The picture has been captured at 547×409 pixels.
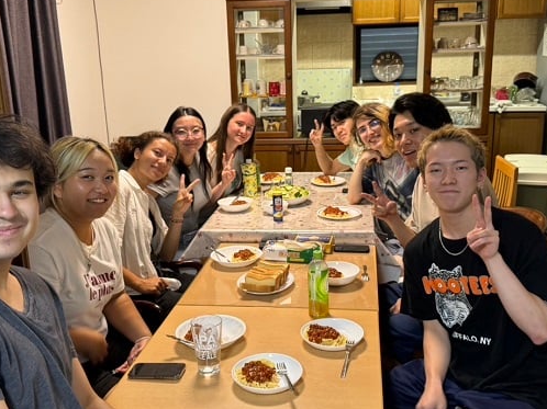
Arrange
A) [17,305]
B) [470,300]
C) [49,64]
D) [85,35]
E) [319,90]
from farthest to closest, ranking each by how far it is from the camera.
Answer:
[319,90] → [85,35] → [49,64] → [470,300] → [17,305]

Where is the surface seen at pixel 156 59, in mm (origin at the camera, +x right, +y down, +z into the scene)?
(-922, -1143, 4591)

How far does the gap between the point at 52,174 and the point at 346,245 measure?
4.53 ft

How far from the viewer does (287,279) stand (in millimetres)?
2022

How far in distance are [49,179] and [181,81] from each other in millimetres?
3487

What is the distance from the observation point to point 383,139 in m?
2.98

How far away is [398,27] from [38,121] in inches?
120

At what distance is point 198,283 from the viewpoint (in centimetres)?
206

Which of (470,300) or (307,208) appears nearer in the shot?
(470,300)

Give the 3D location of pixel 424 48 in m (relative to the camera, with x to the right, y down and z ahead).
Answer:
(1.13, -1.16, 4.35)

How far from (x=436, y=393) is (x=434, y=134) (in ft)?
2.42

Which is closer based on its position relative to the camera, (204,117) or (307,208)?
(307,208)

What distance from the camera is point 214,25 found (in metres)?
4.44

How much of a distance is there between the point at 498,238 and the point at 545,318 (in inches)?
9.3

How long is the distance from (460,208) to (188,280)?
56.5 inches

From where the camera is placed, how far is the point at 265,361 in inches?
58.6

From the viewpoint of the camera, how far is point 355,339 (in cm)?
159

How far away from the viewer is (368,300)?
1.86 m

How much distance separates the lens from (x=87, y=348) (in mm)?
1856

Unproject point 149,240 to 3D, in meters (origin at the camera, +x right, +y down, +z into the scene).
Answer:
(-0.55, 0.16, 2.57)

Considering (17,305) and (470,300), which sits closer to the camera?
(17,305)

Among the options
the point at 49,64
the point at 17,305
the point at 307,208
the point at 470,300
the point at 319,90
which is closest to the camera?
the point at 17,305

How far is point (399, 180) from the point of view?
2866 millimetres
